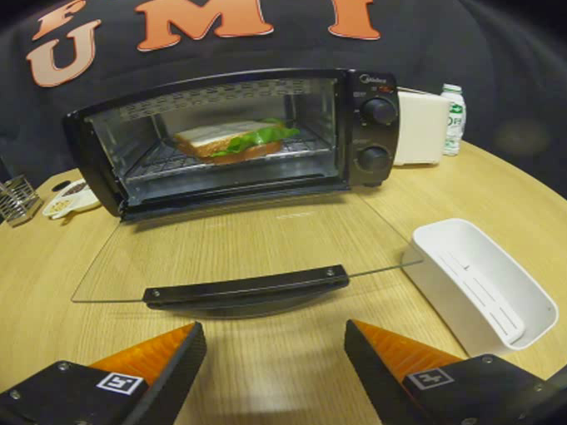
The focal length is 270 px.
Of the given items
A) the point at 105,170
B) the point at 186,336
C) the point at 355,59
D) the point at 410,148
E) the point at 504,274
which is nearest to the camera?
the point at 186,336

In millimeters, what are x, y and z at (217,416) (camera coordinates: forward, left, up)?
(124, 42, -150)

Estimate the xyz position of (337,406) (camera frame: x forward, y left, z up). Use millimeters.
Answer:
(128, -36, -139)

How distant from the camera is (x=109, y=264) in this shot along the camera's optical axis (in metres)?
0.265

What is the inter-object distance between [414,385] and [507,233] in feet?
1.035

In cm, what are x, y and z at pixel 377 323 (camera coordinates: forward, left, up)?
(18.4, -7.3, -9.5)

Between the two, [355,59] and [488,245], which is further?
[355,59]

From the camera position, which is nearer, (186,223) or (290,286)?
(290,286)

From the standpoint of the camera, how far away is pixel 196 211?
34.1 cm

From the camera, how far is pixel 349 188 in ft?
1.036

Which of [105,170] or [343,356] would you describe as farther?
[105,170]

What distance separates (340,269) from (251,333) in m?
0.087

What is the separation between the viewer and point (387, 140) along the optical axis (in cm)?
28.7

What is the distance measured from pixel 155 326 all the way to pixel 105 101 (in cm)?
26.1

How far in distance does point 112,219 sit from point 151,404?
370mm

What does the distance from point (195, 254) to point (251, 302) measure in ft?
0.376

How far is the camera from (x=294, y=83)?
0.269m

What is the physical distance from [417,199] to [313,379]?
0.288 m

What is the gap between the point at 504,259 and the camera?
6.87 inches

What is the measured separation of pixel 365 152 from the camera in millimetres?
296

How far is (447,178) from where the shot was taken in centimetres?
38.4

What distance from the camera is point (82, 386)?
0.053 metres

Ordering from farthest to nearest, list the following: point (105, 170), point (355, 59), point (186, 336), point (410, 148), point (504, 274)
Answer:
point (355, 59), point (410, 148), point (105, 170), point (504, 274), point (186, 336)
